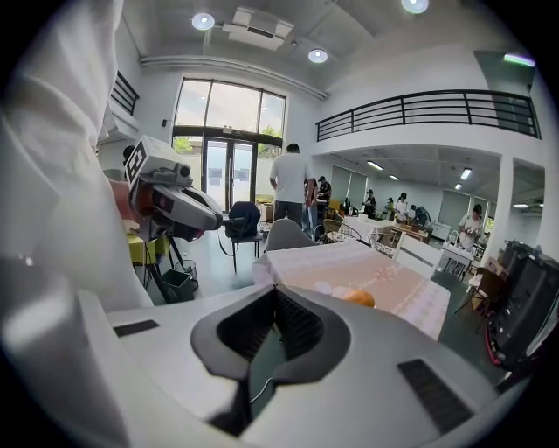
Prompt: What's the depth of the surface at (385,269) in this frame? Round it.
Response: 0.55 meters

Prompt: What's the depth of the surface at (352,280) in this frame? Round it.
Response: 0.48 meters

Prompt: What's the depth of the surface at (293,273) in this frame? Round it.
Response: 0.52 meters

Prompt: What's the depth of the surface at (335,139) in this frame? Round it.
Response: 3.58 meters

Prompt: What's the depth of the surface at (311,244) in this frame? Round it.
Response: 1.21 meters

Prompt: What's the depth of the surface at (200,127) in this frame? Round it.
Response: 3.02 meters

